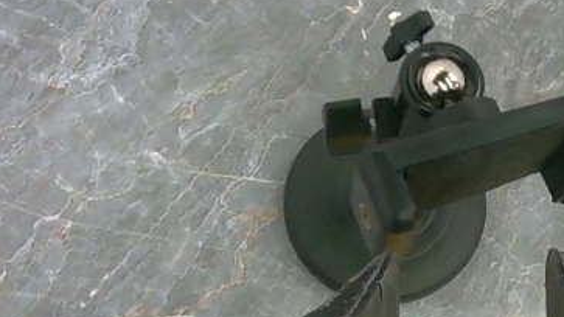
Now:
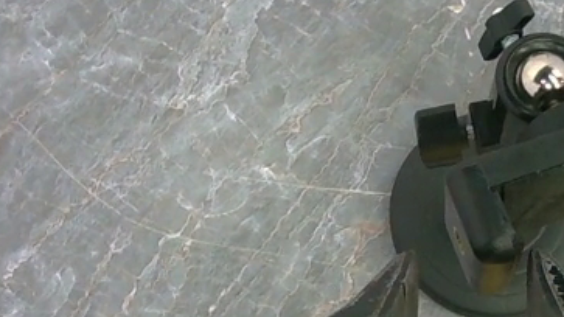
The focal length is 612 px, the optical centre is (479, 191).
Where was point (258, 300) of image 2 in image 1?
[145, 284]
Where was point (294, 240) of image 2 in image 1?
[184, 224]
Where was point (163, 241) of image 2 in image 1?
[39, 223]
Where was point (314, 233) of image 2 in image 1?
[206, 219]
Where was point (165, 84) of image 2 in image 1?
[44, 61]
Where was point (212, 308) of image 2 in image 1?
[93, 292]
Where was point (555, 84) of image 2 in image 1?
[450, 86]
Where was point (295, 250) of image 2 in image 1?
[185, 235]
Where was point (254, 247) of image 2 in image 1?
[141, 231]
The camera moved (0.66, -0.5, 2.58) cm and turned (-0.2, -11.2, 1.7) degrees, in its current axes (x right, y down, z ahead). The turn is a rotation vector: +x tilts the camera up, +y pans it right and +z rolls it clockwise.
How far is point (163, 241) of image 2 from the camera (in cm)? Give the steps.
Same point in image 1: (39, 223)
Lens distortion: too large to triangulate
Depth by eye ~ 32.1 cm
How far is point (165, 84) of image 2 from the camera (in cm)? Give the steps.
Same point in image 1: (44, 61)
Lens distortion: too large to triangulate
Depth by eye ~ 34.3 cm
